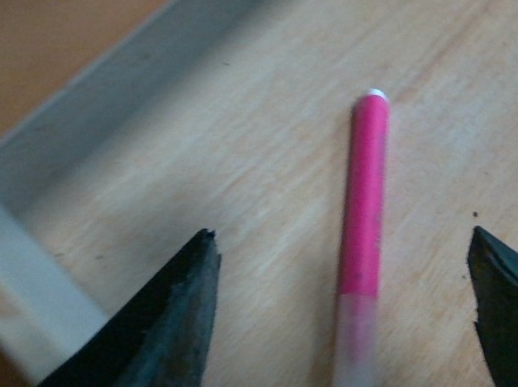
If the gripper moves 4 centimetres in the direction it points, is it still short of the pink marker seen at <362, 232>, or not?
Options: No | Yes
Yes
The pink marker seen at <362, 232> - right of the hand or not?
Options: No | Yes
Yes
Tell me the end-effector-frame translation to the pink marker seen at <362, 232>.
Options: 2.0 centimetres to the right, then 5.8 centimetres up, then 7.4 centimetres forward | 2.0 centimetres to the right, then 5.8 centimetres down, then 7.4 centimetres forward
2.0 centimetres to the right, then 5.8 centimetres down, then 7.4 centimetres forward
